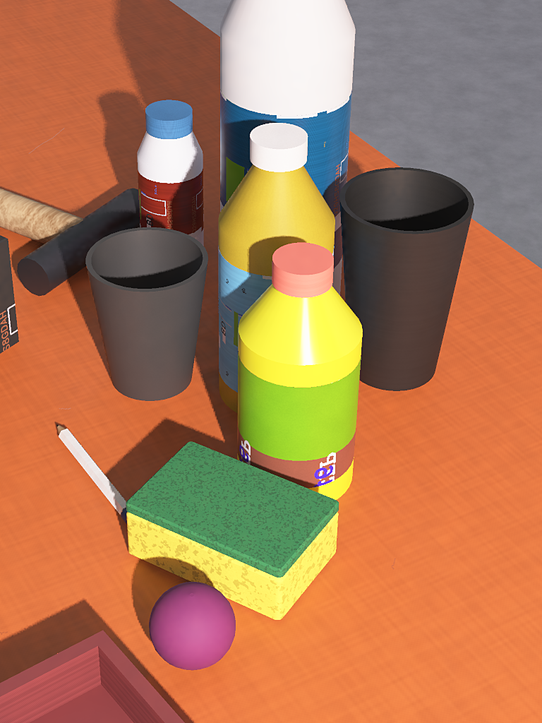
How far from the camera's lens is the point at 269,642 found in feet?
2.167

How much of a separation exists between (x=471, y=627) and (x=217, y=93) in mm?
601

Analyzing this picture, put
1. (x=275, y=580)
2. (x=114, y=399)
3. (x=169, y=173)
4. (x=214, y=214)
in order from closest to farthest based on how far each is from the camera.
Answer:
(x=275, y=580)
(x=114, y=399)
(x=169, y=173)
(x=214, y=214)

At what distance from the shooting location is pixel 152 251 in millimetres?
811

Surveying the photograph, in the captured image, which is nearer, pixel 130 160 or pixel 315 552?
pixel 315 552

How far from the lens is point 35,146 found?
1.061 m

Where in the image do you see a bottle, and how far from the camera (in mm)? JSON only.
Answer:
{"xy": [300, 375], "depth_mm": 683}

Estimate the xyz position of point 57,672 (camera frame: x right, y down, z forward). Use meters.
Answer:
(-0.093, 0.136, 0.611)

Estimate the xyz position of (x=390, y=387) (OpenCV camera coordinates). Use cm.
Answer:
(7.0, 1.5, 81.9)

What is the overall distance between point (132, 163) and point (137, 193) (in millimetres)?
96

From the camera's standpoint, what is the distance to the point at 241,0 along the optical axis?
2.496ft

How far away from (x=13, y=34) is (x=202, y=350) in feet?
1.667

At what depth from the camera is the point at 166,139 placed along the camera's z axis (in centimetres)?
88.5

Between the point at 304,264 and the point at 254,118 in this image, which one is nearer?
the point at 304,264

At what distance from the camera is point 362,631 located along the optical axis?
667 mm

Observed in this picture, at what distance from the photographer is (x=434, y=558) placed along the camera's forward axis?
70.8cm

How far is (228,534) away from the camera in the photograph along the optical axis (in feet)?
2.192

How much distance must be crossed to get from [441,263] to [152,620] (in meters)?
0.261
